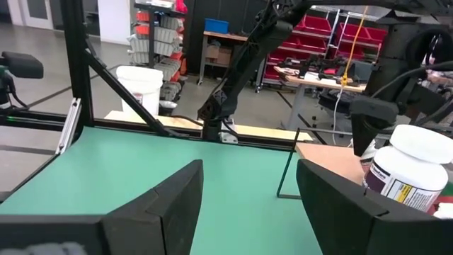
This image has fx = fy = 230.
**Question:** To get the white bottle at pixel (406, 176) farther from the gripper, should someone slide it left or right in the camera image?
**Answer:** Right.

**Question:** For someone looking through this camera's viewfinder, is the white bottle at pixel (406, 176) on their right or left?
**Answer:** Right.

